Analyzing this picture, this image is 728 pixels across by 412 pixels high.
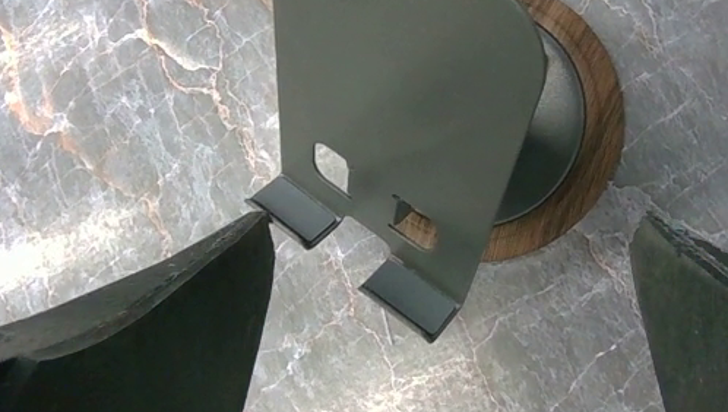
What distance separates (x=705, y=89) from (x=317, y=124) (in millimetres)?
120

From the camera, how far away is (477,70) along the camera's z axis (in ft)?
0.382

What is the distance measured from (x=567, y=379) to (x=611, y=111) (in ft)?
0.281

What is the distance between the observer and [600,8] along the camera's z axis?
7.63 inches

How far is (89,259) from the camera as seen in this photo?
26.4cm

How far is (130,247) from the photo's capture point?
258mm

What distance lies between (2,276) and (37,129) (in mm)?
61

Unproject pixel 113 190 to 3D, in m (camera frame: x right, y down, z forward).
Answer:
(-0.095, -0.007, 0.261)

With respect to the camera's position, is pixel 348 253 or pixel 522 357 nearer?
pixel 522 357

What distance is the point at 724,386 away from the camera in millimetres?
93

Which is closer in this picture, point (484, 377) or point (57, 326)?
point (57, 326)

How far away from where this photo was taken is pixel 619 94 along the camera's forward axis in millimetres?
187

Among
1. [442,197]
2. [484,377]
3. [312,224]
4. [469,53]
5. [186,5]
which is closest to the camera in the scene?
[469,53]

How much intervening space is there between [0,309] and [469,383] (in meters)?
0.192

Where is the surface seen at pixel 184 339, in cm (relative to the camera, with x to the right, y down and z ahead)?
(-2.8, 2.1, 10.7)

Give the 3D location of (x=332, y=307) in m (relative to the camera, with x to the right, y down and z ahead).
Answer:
(-0.010, 0.035, 0.227)

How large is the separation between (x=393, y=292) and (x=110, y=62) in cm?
16.2

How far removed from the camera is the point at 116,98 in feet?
0.858

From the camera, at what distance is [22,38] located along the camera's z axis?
11.00 inches

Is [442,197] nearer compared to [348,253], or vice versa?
[442,197]

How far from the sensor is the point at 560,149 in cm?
19.2

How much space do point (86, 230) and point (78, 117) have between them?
0.148 feet

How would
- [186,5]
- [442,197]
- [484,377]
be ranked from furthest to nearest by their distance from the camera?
[186,5], [484,377], [442,197]
